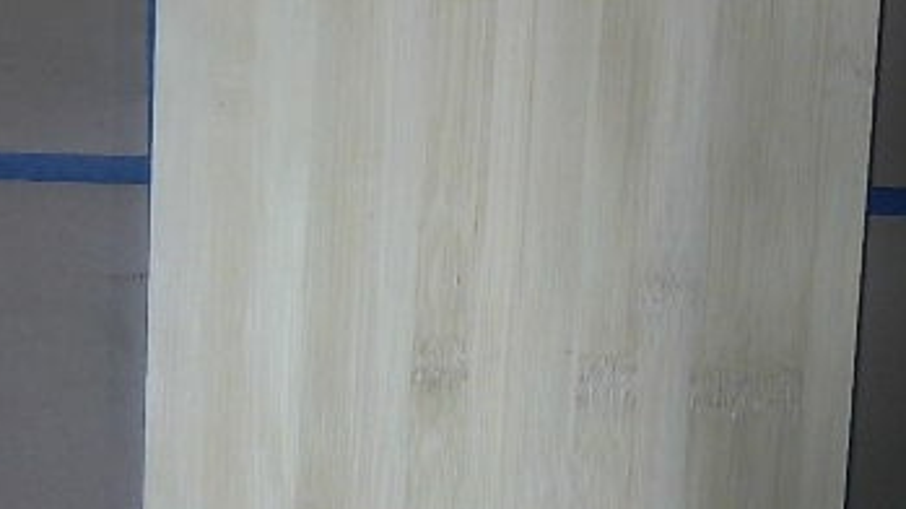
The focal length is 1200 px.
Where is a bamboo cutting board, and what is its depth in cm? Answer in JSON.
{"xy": [510, 183], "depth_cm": 40.8}
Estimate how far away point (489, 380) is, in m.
0.41
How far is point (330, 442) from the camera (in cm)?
41.7
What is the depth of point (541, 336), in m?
0.41
